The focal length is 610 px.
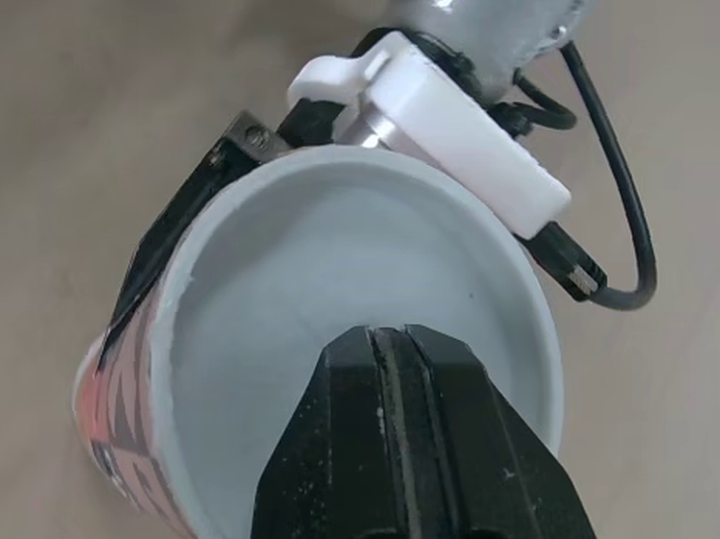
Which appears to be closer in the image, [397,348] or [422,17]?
[397,348]

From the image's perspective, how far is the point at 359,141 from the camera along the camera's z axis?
0.117 metres

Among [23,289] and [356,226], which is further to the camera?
[23,289]

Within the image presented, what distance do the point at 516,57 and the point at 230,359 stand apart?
0.480 ft

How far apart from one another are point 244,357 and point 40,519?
134 millimetres

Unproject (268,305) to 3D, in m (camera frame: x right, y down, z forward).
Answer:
(-0.015, 0.006, 0.101)

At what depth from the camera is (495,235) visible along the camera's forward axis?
0.339 feet

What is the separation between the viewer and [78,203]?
0.203 meters

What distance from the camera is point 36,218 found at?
0.196 m

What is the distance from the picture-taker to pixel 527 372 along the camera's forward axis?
106 mm

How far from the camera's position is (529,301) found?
0.104 meters

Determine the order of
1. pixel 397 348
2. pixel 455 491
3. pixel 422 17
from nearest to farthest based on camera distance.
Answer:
1. pixel 455 491
2. pixel 397 348
3. pixel 422 17

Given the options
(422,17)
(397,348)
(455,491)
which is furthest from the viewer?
(422,17)

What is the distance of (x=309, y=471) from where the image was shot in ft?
0.206

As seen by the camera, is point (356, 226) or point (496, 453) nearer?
point (496, 453)

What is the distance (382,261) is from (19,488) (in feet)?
0.496

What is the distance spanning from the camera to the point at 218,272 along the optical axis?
9.4 centimetres

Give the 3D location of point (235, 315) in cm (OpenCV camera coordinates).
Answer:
(-2.0, 0.8, 9.8)

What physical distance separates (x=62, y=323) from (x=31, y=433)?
36 millimetres

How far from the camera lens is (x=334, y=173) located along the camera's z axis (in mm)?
93

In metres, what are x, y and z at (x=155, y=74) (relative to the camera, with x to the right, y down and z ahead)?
(-0.075, -0.071, 0.221)

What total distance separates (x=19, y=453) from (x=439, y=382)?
0.545 ft
